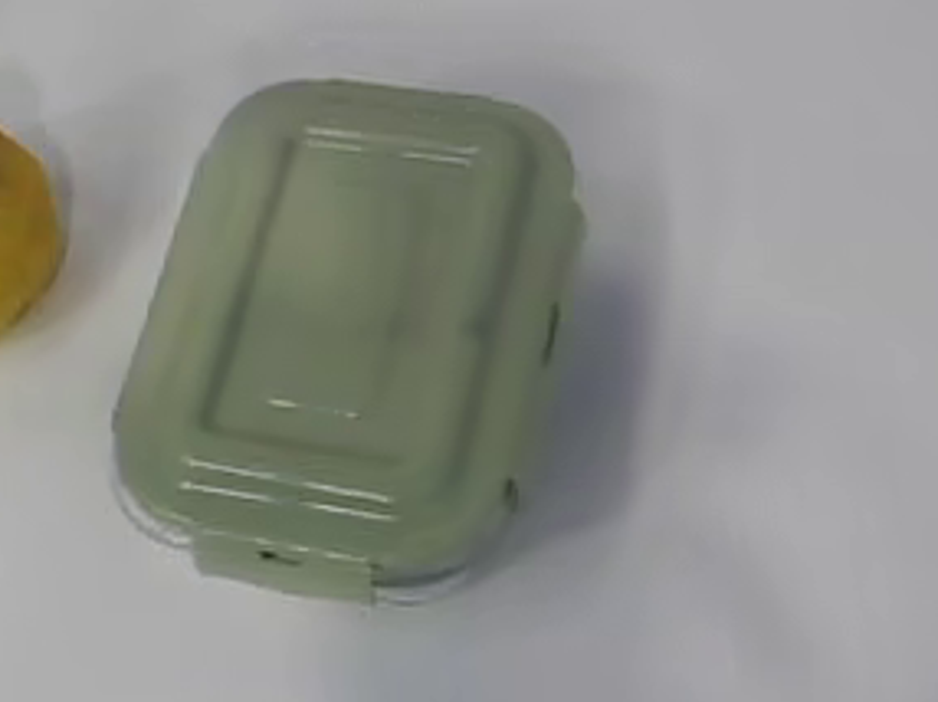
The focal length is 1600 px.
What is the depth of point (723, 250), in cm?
47.3
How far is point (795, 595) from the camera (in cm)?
42.3
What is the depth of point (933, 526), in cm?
42.7
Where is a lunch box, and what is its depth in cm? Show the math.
Pixel: (349, 329)
Opposite edges: (160, 281), (554, 394)
Apparent size = sqrt((554 - 160)**2 + (394 - 281)**2) = 410 px
Actual size ~ 10.7 cm
Depth = focal length * actual size / apparent size = 1600 * 10.7 / 410 = 41.8 cm
